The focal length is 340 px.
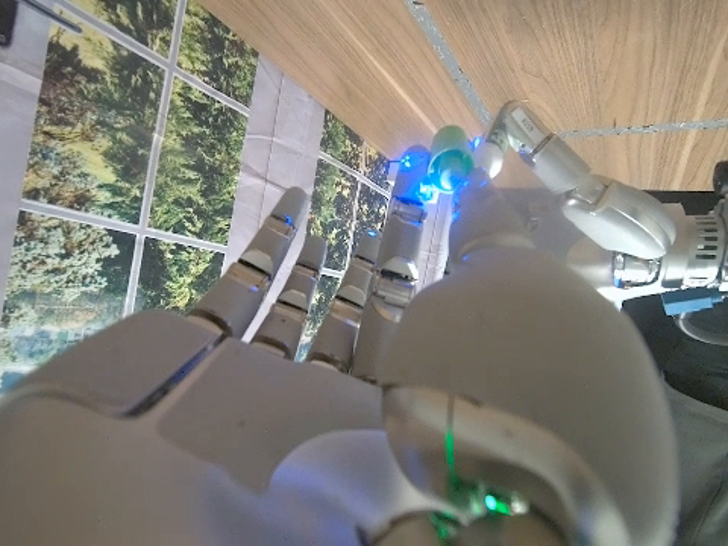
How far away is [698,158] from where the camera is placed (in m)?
0.523

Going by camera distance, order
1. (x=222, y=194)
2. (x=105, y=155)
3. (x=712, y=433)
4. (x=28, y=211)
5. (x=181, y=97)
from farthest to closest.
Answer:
1. (x=712, y=433)
2. (x=222, y=194)
3. (x=181, y=97)
4. (x=105, y=155)
5. (x=28, y=211)

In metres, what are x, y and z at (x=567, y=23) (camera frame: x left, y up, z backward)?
(-0.204, 0.232, -0.361)

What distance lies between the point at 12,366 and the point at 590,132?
2.612 ft

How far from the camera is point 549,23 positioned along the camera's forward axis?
36.5cm

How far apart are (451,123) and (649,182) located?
36.3 centimetres

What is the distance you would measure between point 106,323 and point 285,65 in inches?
17.20

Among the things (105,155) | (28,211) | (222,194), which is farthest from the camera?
(222,194)

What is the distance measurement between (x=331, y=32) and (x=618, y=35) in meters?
0.318

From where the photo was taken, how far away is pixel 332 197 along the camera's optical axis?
688 millimetres

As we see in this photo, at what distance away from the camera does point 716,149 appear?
0.493 m

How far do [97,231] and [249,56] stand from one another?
1.053 feet

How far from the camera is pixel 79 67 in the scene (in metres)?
0.368

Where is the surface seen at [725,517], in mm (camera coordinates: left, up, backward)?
(-1236, -779, -1198)

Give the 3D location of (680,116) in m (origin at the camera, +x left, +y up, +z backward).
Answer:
(-0.393, 0.180, -0.449)

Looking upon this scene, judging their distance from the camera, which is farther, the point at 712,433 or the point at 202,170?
the point at 712,433

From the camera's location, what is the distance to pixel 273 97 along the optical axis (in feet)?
1.838

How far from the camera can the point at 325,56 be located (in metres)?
0.500

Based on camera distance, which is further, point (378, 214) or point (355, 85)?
point (378, 214)

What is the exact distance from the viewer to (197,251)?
1.612 ft

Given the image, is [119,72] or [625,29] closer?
[625,29]

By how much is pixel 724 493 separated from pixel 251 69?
1.863 metres

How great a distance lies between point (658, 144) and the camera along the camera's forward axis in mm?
516
